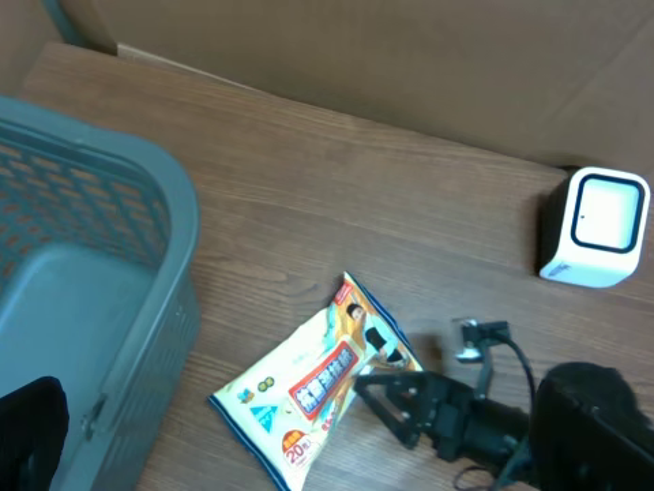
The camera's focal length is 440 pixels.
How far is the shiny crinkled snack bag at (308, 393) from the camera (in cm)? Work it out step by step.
Physical size ≈ 20.9 cm
Edges: (248, 449), (391, 318)
Apparent size = √((391 - 248)² + (449 - 318)²) = 194 px
Depth = focal length · physical size / apparent size = 440 · 20.9 / 194 = 47.4 cm
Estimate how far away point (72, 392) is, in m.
0.490
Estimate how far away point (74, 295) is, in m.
0.525
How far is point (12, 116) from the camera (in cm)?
31.3
